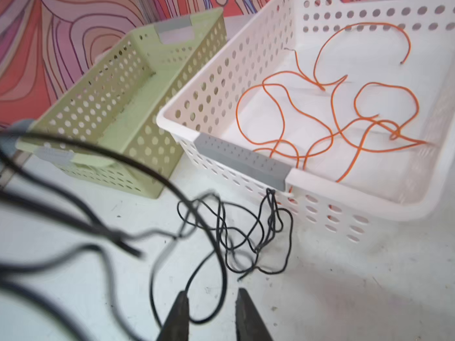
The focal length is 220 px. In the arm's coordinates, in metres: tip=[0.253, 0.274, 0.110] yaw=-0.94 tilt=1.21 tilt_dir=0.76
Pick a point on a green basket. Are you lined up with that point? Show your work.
Green basket: pixel (105, 112)
Where the gripper would land, going straight down: (249, 334)
Offset right in the image ~ -0.214 m
Offset up in the image ~ 0.324 m
Image right, in the arm's axes = (cos(yaw), sin(yaw)) = (cos(-0.94), sin(-0.94)) = (0.590, -0.808)
Image up, in the arm's axes = (-sin(yaw), cos(yaw)) = (0.808, 0.590)
Move = offset right * image right + offset up * image up = -0.214 * (0.590, -0.808) + 0.324 * (0.808, 0.590) = (0.136, 0.364) m
New position = tip + move = (0.253, 0.274) + (0.136, 0.364) = (0.389, 0.638) m
Distance to move = sqrt(0.136**2 + 0.364**2) = 0.389 m
Lined up (within 0.02 m)? 0.389 >= 0.02, so no
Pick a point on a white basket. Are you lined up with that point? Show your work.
White basket: pixel (391, 188)
Where the gripper would land, going straight down: (249, 334)
Offset right in the image ~ 0.134 m
Offset up in the image ~ 0.088 m
Image right, in the arm's axes = (cos(yaw), sin(yaw)) = (cos(-0.94), sin(-0.94)) = (0.590, -0.808)
Image up, in the arm's axes = (-sin(yaw), cos(yaw)) = (0.808, 0.590)
Move = offset right * image right + offset up * image up = 0.134 * (0.590, -0.808) + 0.088 * (0.808, 0.590) = (0.150, -0.056) m
New position = tip + move = (0.253, 0.274) + (0.150, -0.056) = (0.403, 0.218) m
Distance to move = sqrt(0.150**2 + (-0.056)**2) = 0.160 m
Lined up (within 0.02 m)? 0.160 >= 0.02, so no
